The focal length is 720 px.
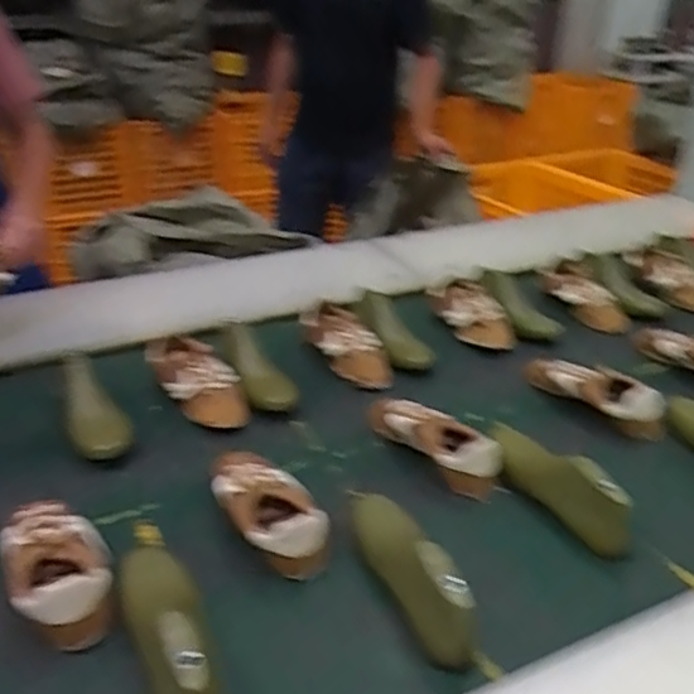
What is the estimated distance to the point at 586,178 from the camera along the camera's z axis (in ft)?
8.894

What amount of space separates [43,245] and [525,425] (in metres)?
0.803

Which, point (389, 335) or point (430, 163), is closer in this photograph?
point (389, 335)

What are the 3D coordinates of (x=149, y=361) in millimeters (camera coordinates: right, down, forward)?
(-315, 23, 1149)

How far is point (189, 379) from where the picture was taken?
1102 millimetres

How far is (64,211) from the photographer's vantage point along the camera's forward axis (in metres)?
2.745

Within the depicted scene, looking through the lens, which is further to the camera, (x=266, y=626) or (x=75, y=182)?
(x=75, y=182)

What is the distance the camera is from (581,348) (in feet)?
4.522

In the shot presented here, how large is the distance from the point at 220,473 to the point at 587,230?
1.360m

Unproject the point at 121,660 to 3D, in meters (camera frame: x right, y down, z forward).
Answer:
(-0.220, 0.306, 0.705)

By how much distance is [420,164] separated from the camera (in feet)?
7.241

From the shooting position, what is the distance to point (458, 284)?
4.555 ft

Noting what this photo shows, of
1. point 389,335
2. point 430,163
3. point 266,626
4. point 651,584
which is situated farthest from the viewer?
point 430,163

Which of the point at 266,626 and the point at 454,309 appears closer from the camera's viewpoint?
the point at 266,626

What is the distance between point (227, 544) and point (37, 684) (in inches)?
9.13

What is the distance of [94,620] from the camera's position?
0.718 meters

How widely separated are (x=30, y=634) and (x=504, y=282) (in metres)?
0.990

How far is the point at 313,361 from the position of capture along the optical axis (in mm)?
1235

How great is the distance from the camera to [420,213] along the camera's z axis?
7.677 feet

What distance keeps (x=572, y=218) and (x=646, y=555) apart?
4.071 feet

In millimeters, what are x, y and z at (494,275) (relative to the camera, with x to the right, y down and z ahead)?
(282, -137, 1382)

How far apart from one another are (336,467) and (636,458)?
1.438ft

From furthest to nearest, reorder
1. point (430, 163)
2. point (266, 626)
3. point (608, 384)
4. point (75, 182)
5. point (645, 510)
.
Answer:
point (75, 182), point (430, 163), point (608, 384), point (645, 510), point (266, 626)
